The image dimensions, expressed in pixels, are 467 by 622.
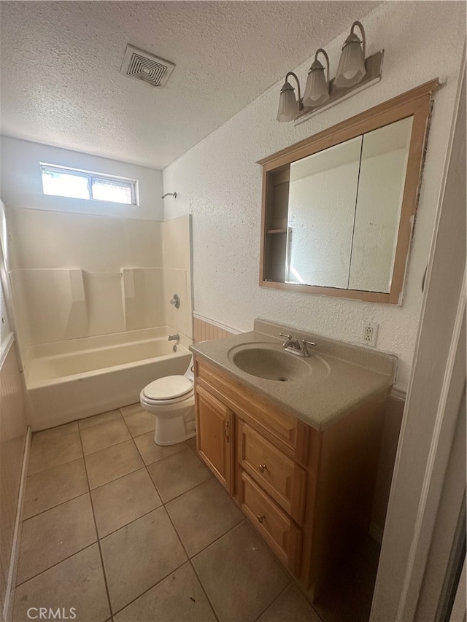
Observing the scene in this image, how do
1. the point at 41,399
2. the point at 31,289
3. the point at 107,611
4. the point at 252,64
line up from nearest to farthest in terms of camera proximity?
the point at 107,611
the point at 252,64
the point at 41,399
the point at 31,289

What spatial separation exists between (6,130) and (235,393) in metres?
2.75

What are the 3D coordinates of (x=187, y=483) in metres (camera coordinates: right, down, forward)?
(-0.29, 1.10, 1.59)

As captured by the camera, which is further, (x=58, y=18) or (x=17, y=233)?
(x=17, y=233)

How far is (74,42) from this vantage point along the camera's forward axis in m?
1.20

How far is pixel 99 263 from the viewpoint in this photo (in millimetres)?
2756

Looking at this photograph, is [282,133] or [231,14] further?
[282,133]

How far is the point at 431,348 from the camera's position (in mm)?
611

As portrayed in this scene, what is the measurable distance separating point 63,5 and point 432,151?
1.58 meters

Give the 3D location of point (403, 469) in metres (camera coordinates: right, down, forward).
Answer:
(0.47, 0.45, 0.70)

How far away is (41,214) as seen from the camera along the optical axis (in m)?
2.40

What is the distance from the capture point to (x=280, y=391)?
100 centimetres

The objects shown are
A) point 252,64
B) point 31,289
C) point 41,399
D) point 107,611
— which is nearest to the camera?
point 107,611

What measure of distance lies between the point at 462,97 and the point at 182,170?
241cm

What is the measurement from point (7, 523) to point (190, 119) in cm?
259

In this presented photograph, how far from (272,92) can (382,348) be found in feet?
5.21

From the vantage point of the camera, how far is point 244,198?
5.86 feet

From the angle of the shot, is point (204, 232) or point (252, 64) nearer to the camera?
point (252, 64)

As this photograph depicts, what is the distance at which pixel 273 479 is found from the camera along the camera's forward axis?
1.08 meters

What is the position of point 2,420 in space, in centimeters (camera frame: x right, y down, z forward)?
(-117, 55, 127)

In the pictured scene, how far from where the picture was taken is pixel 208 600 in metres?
1.04

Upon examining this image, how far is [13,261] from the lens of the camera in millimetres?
2268

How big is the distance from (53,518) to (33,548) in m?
0.15
